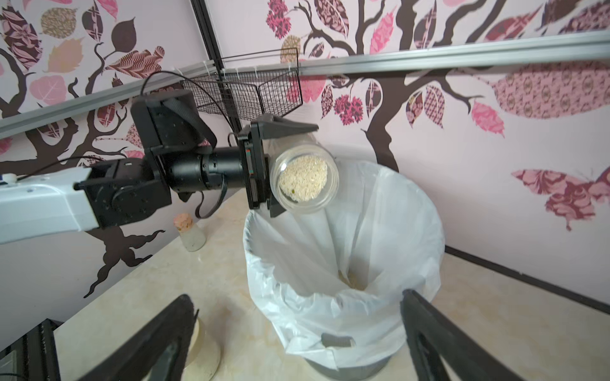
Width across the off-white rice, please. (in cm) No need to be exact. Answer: 5 centimeters
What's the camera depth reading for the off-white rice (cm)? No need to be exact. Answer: 26 centimeters
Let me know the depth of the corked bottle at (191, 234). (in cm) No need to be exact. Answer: 65 centimeters
